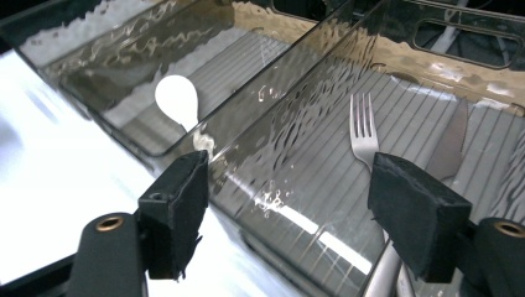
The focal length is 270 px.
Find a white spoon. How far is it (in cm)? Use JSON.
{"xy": [176, 93], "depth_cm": 29.7}
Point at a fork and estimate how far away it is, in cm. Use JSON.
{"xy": [363, 133], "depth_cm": 25.2}
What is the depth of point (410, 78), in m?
0.292
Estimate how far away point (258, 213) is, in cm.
21.7
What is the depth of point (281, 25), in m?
0.361
